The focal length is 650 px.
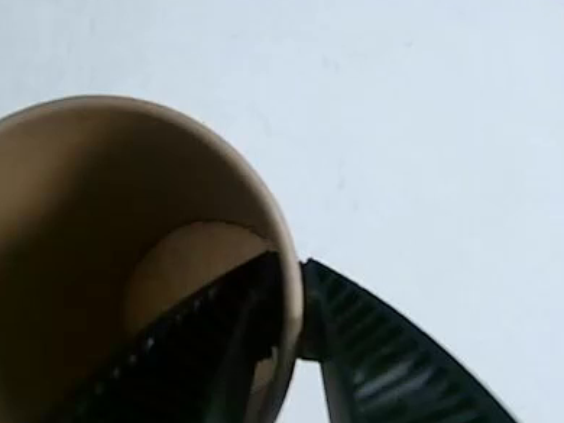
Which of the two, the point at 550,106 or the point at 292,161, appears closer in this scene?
the point at 292,161

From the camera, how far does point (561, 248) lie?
1.455ft

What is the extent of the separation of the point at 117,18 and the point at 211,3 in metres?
0.057

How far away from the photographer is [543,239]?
1.437 feet

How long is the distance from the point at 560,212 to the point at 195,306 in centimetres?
39.7

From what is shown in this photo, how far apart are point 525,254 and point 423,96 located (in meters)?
0.123

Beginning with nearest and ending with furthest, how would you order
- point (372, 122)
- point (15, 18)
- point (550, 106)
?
point (15, 18)
point (372, 122)
point (550, 106)

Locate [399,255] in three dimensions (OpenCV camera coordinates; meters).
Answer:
(0.069, 0.026, 0.380)

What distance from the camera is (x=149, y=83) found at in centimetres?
33.9

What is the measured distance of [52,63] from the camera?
0.319 meters

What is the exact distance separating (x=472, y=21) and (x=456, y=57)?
0.041m

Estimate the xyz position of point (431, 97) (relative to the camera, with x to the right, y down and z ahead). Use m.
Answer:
(0.100, -0.076, 0.430)

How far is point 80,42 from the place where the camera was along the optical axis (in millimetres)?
328

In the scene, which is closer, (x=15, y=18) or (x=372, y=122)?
(x=15, y=18)

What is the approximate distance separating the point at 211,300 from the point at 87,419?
0.033m

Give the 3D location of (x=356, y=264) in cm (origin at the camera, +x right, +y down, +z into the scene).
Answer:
(4.1, 2.9, 36.5)

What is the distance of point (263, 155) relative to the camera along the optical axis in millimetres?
359

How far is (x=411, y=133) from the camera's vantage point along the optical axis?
1.355 feet

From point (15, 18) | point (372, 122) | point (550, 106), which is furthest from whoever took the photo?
point (550, 106)

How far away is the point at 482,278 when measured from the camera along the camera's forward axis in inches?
15.87

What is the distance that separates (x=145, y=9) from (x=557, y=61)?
0.327 metres

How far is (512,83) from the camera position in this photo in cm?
47.3
